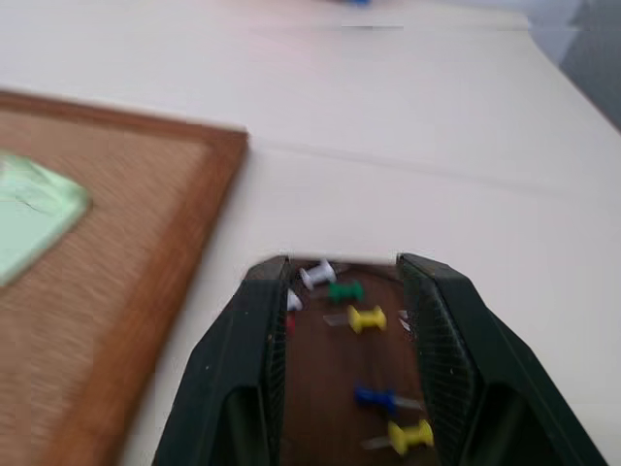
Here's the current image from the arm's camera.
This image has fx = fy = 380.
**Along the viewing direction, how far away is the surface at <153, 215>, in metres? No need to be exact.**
I'd say 0.17 metres.

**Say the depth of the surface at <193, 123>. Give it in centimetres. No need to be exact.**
23 centimetres or so.

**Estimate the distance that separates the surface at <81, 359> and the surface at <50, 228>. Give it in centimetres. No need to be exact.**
approx 7 centimetres

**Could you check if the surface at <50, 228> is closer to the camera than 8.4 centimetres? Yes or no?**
No

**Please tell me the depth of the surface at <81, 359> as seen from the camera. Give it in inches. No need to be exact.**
Looks like 5 inches.

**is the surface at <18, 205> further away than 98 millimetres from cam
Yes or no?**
Yes

